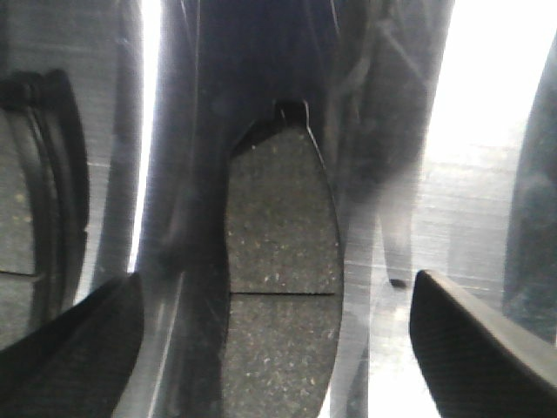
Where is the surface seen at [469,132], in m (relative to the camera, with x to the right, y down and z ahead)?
(0.063, -0.020, 0.144)

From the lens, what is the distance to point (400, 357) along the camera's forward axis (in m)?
0.149

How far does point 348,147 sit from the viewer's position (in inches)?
5.65

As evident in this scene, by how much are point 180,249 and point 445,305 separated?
3.46 inches

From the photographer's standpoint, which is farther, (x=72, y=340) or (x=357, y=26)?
(x=357, y=26)

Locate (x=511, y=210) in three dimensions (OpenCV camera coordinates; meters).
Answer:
(0.078, 0.005, 0.146)

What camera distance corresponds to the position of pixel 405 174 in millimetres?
146

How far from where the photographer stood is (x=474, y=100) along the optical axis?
143mm

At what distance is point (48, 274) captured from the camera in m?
0.131

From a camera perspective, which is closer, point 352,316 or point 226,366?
point 226,366

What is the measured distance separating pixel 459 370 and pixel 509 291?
74 millimetres

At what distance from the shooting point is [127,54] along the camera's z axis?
0.142m

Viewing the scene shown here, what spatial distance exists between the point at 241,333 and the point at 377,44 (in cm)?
10.0

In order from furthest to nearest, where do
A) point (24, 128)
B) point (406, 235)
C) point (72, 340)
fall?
point (406, 235), point (24, 128), point (72, 340)

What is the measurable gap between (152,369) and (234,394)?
0.041m

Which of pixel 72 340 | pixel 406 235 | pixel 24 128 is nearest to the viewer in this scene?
pixel 72 340

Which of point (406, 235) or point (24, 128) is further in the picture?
point (406, 235)

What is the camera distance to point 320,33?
0.140m

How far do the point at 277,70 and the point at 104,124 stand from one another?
6.0 cm

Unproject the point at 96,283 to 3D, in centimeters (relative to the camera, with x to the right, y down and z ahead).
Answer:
(-6.2, 3.0, 14.9)

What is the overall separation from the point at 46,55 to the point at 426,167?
12.9cm

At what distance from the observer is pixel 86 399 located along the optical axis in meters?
0.084

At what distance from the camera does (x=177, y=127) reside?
14.5 centimetres
